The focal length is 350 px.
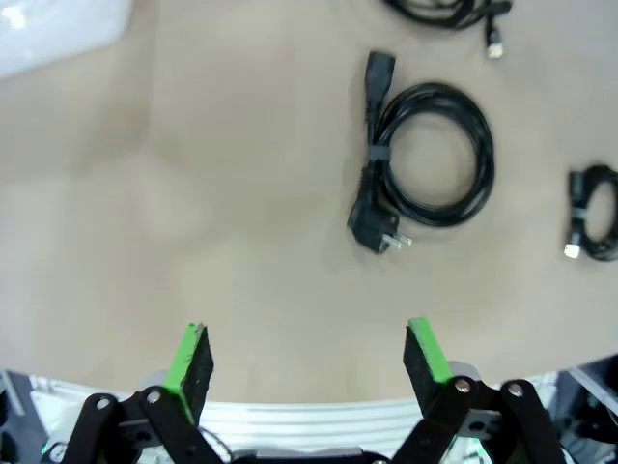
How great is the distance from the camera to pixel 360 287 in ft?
1.05

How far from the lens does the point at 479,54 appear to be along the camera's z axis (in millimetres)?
279

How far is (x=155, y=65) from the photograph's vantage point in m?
0.25

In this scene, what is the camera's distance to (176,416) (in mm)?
84

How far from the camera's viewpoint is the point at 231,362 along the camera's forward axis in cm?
32.6

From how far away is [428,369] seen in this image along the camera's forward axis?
10.8 centimetres

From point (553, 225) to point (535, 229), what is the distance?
3.1 centimetres

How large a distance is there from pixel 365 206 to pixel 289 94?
0.11 m

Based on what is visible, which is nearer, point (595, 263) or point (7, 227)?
point (7, 227)

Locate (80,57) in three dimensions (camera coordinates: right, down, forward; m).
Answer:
(-0.205, -0.164, 0.240)

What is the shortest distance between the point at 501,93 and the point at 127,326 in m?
0.43

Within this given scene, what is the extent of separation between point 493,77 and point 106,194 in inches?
14.97

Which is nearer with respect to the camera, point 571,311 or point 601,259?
point 601,259

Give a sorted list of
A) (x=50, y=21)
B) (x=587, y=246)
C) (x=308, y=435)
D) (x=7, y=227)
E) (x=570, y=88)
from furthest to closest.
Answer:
(x=308, y=435)
(x=587, y=246)
(x=570, y=88)
(x=7, y=227)
(x=50, y=21)

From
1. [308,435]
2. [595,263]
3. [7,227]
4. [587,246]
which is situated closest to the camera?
[7,227]

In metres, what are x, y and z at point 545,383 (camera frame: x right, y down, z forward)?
(0.509, 0.308, 0.582)

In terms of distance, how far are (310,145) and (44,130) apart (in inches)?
9.88

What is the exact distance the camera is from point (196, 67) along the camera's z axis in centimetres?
25.8

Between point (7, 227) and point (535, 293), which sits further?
point (535, 293)

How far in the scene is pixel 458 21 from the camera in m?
0.26

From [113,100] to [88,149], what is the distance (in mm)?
49

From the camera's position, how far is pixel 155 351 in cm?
31.5

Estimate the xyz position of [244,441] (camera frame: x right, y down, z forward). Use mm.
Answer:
(-108, 349, 530)
